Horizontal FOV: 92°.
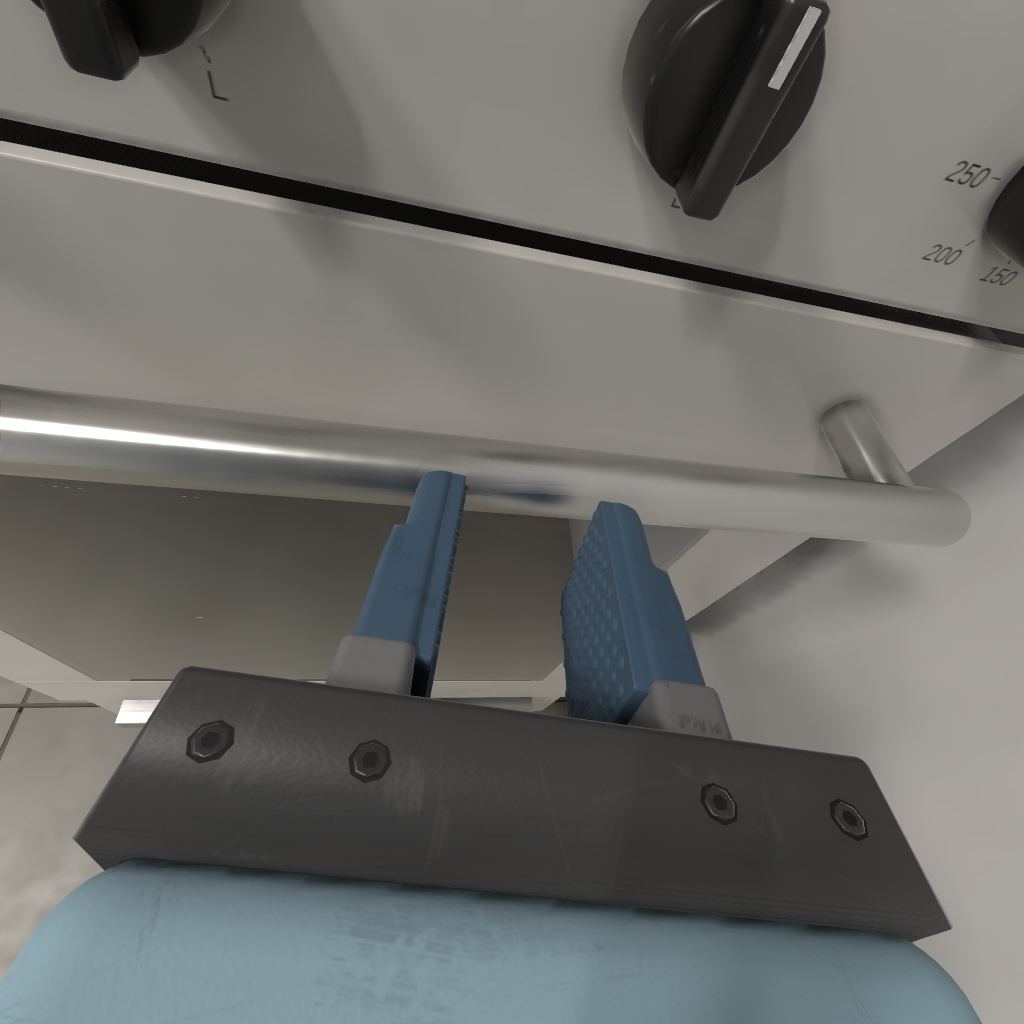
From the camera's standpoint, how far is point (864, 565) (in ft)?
1.152

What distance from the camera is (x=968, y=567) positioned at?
0.942 feet

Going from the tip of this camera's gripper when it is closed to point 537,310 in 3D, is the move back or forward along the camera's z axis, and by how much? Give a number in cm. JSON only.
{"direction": "forward", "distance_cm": 2.6}

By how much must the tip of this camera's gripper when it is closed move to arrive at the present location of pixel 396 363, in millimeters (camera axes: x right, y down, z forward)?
(-42, -60, 41)

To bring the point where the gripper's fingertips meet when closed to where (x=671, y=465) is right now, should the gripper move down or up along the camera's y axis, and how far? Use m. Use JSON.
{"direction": "up", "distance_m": 0.023}

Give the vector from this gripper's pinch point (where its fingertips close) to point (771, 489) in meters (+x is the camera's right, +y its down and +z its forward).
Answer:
(0.081, -0.015, 0.025)

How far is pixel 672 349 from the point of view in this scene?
0.568 ft

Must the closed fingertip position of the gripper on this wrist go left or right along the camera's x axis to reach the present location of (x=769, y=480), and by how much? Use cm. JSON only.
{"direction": "right", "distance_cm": 8.1}

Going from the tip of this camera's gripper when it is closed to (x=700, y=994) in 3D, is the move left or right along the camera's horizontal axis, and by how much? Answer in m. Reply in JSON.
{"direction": "right", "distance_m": 0.016}

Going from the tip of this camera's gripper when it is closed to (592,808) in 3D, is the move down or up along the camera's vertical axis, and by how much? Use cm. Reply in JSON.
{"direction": "down", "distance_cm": 2.7}

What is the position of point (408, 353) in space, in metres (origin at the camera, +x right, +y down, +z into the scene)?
(-0.036, -0.054, 0.168)

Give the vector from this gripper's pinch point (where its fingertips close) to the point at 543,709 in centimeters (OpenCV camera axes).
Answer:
(5.3, 33.3, 71.5)

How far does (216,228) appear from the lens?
0.130 meters

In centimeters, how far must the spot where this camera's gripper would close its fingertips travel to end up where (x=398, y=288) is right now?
8.5

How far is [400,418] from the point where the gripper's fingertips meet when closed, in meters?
0.091

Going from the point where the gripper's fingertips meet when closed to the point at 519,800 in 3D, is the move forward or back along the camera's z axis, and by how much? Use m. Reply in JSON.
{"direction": "back", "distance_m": 0.074}

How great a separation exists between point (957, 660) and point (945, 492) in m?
0.181

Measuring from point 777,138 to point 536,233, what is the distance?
75 millimetres

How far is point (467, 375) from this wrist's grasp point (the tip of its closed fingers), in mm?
77

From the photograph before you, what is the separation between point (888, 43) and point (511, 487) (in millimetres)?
133
